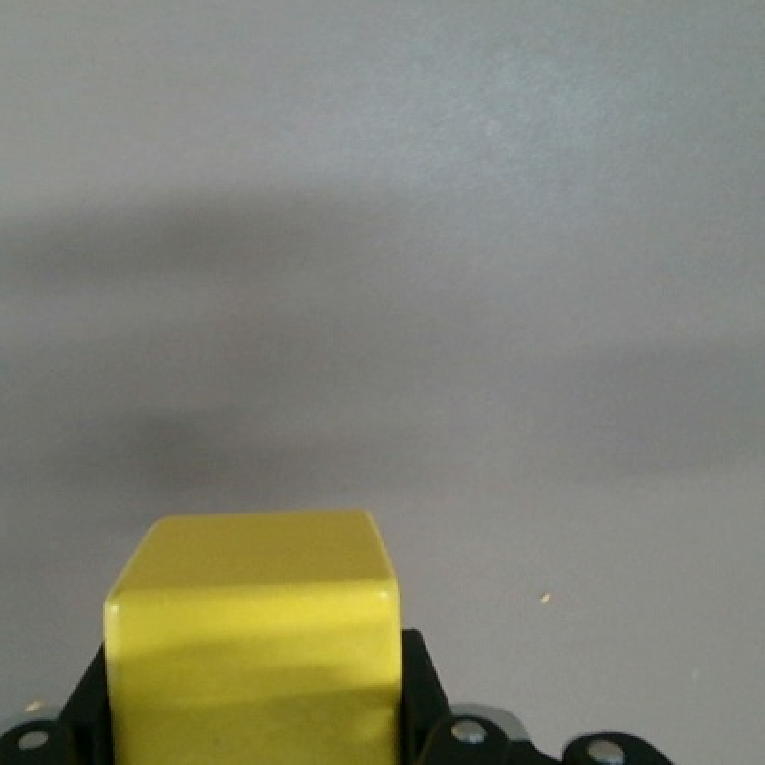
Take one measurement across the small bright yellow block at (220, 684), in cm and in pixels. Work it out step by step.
True size ≈ 5.0 cm
Endpoints: (109, 688), (401, 679)
Apparent size = √((401 − 109)² + (688 − 679)²) = 292 px
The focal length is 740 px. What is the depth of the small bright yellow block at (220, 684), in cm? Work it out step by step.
Distance from the camera = focal length × true size ÷ apparent size = 740 × 5.0 ÷ 292 = 12.7 cm
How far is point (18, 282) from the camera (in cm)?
30.1
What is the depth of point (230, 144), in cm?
28.4
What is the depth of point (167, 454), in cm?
31.9
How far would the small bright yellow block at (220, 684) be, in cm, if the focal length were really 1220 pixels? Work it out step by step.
Distance from the camera = focal length × true size ÷ apparent size = 1220 × 5.0 ÷ 292 = 20.9 cm
